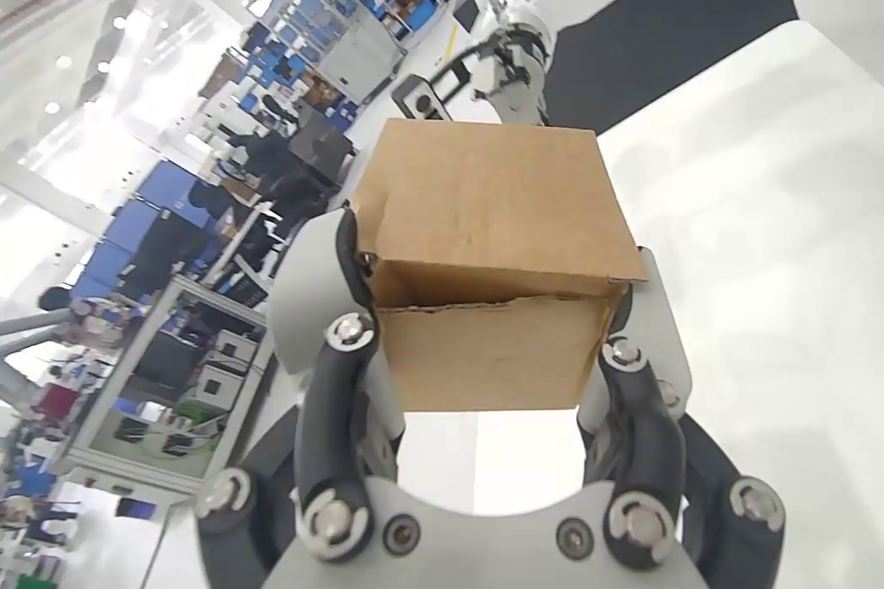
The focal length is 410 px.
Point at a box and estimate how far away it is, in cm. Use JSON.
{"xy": [498, 238], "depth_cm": 11.0}
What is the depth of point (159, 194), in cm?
577.8
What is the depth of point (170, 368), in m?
2.92
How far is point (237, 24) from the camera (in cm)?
682.1
